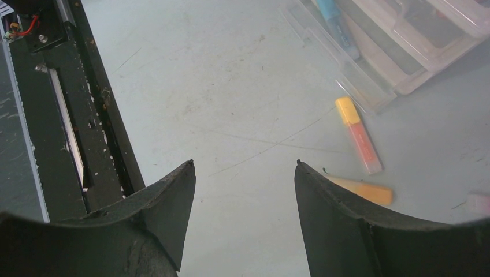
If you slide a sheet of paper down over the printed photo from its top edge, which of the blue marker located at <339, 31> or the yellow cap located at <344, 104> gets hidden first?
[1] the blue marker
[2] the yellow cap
1
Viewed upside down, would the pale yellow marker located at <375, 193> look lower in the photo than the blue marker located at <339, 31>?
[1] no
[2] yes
1
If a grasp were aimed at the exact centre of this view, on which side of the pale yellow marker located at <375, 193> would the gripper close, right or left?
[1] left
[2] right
1
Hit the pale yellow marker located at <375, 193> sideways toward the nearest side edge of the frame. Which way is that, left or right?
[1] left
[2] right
2
